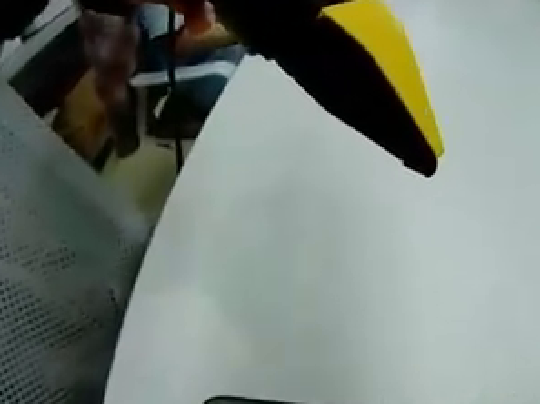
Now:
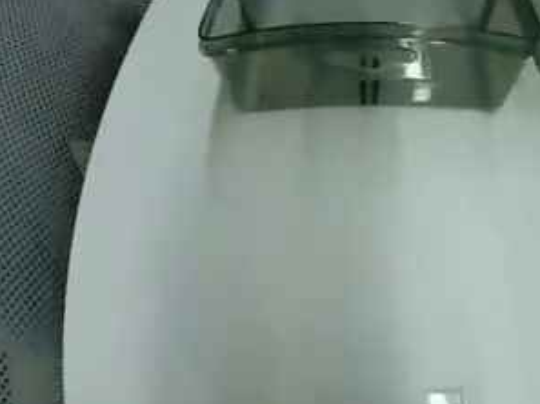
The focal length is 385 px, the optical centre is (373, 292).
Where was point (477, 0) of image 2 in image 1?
out of view
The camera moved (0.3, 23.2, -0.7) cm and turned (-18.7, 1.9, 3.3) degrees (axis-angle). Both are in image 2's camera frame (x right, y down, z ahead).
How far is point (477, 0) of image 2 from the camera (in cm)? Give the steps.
Match in image 1: out of view, so can't triangulate
Estimated depth ≈ 15.4 cm
